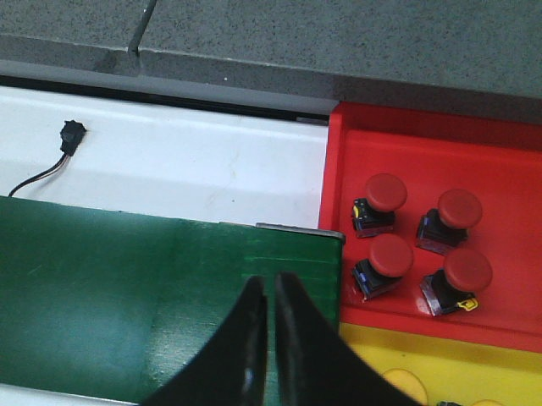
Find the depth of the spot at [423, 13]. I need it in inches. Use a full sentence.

The depth of the spot at [423, 13] is 18.3 in.

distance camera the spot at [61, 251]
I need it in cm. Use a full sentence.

The camera is separated from the spot at [61, 251] by 35.4 cm.

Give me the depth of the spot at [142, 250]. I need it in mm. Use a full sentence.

The spot at [142, 250] sits 354 mm from the camera.

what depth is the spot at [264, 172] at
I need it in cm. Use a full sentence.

The distance from the camera to the spot at [264, 172] is 47.7 cm.

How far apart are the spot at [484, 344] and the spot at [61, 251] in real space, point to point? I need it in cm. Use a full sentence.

As the crow flies, the spot at [484, 344] to the spot at [61, 251] is 36.4 cm.

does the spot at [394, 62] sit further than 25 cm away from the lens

Yes

